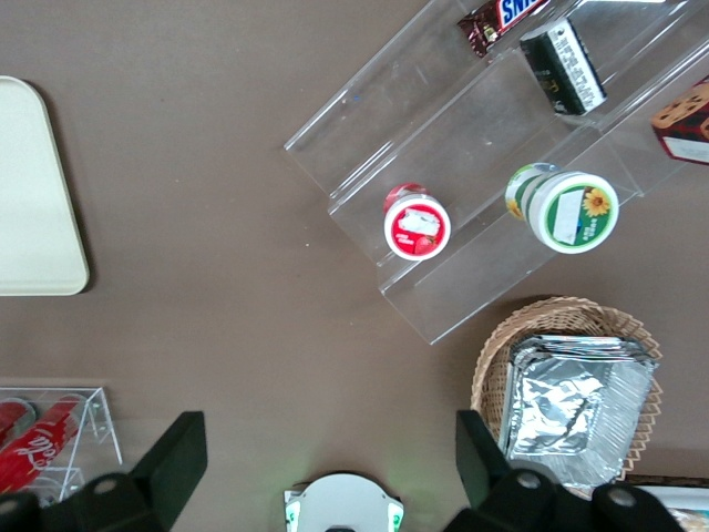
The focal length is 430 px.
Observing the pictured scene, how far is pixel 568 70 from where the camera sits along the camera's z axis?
1.106ft

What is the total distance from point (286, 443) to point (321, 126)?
1.543ft

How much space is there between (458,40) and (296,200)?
25.4 cm

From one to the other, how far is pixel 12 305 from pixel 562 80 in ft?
2.346

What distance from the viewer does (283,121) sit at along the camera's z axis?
492 mm

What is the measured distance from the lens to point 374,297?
568 millimetres

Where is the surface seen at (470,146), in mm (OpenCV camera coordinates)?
(129, -140, 496)

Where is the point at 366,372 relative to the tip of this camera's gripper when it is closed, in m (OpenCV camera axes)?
(0.019, 0.098, 0.454)

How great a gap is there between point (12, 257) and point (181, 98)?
318 mm

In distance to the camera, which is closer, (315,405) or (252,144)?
(252,144)

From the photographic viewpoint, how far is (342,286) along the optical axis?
0.563 m

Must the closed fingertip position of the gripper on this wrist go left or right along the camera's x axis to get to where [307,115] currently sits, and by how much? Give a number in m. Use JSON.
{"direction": "left", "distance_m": 0.050}

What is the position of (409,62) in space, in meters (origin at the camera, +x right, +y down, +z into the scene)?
(0.055, -0.224, 0.466)

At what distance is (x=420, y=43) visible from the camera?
459 mm

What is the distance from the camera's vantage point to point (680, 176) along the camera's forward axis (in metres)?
0.504

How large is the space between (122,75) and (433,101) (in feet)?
1.157

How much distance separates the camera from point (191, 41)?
464 mm

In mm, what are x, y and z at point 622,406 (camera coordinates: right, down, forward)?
(322, 171, 519)

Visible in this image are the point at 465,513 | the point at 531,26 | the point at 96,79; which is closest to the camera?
the point at 465,513

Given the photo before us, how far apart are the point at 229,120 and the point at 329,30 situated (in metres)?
0.150

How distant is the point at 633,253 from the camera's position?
1.767ft

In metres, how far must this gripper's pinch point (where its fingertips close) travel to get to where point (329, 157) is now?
0.396

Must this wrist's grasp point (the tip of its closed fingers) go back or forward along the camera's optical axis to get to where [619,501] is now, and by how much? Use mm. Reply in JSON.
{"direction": "back", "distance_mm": 68}

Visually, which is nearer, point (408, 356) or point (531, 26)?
point (531, 26)

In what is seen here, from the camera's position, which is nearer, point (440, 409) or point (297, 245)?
point (297, 245)

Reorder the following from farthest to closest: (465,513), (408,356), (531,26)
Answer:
1. (408,356)
2. (531,26)
3. (465,513)

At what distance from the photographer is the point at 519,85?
47.1 centimetres
